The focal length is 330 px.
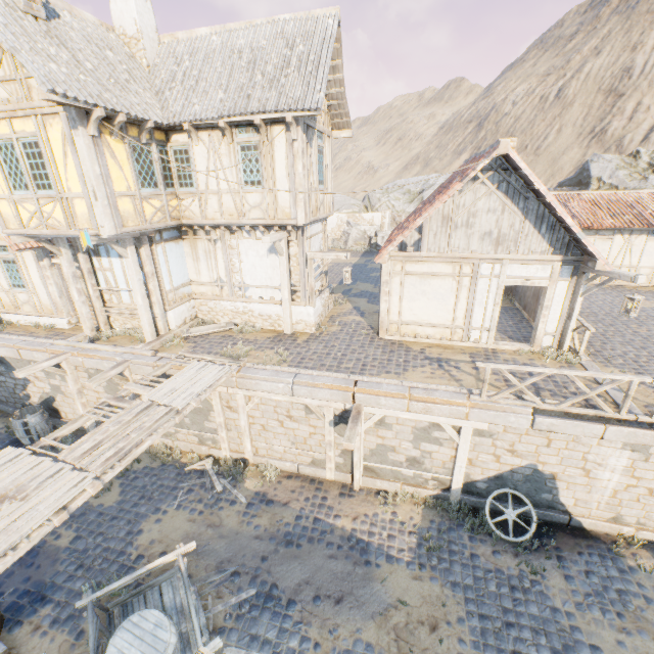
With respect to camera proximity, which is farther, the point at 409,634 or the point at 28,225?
the point at 28,225

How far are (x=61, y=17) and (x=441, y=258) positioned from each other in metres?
12.5

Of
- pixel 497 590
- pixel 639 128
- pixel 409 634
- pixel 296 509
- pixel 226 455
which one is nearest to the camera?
pixel 409 634

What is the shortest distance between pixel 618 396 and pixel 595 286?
3035mm

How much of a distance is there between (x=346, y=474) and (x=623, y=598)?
6.65 metres

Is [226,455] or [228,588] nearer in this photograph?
[228,588]

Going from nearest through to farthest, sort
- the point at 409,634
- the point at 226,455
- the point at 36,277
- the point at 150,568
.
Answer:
the point at 150,568 → the point at 409,634 → the point at 226,455 → the point at 36,277

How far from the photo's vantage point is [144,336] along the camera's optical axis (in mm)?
12430

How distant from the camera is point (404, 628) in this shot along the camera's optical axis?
6.71 m

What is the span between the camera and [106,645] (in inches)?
240

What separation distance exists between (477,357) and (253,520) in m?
8.22

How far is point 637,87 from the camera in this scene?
4262 centimetres

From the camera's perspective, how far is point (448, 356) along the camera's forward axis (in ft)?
34.6

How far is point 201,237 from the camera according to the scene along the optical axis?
12.3 m

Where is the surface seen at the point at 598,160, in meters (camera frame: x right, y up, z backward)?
(21.60, 13.22, -26.03)

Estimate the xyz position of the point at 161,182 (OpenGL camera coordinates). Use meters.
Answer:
(-5.33, 4.67, -10.55)

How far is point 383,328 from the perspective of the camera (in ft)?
38.5

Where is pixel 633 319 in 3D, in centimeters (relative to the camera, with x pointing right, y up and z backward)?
(1219, 31, -1302)

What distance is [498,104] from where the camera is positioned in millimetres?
61625

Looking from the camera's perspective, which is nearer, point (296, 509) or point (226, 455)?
point (296, 509)

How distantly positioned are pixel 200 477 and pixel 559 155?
56.9 m

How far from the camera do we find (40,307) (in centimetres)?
1344

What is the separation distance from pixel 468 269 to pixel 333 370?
5.28 meters
